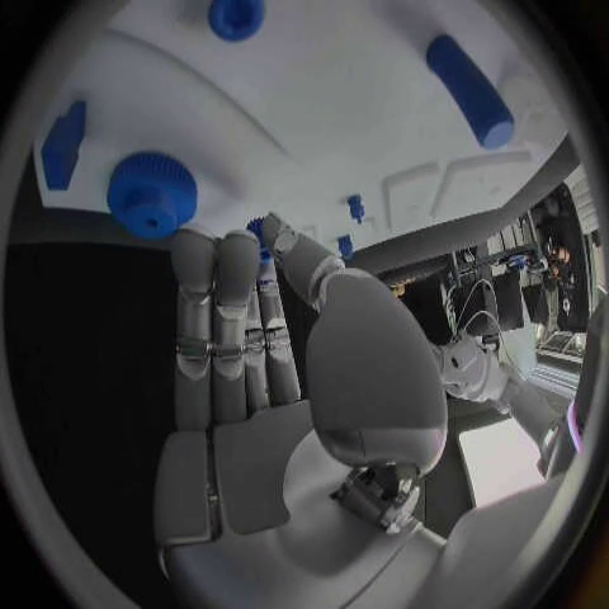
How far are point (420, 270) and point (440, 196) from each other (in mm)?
1208

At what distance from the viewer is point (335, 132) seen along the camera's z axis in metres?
0.077

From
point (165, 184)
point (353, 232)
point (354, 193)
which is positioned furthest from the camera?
point (353, 232)

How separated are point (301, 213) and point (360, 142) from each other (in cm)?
8.2

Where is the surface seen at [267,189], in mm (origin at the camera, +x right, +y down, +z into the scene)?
(-24, -69, 116)

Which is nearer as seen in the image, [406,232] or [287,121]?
[287,121]

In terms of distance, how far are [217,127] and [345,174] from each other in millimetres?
92

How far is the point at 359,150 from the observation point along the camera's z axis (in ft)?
0.298

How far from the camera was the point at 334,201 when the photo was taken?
0.479 ft

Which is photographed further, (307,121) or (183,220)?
(183,220)

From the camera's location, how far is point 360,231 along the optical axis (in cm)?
21.9

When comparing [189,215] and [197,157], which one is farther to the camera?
[189,215]

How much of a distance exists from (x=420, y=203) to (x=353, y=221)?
8.1 cm

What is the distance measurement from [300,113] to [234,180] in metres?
0.058

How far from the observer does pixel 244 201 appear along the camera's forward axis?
0.399 ft

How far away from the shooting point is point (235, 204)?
4.85 inches

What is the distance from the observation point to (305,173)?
108mm

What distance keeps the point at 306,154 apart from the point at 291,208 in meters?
0.058

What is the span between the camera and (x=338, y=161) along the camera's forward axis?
0.100m

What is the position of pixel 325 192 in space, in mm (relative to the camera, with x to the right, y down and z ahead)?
(23, -76, 132)

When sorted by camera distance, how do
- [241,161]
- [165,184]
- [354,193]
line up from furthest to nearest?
[354,193] → [241,161] → [165,184]

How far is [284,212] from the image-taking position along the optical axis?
15.0cm

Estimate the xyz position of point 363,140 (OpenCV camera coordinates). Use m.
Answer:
(0.041, -0.082, 0.083)
